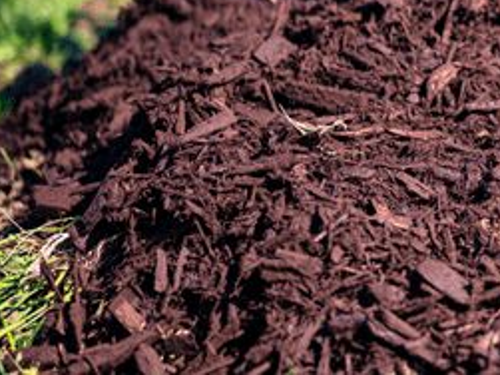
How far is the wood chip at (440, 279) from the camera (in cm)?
144.4
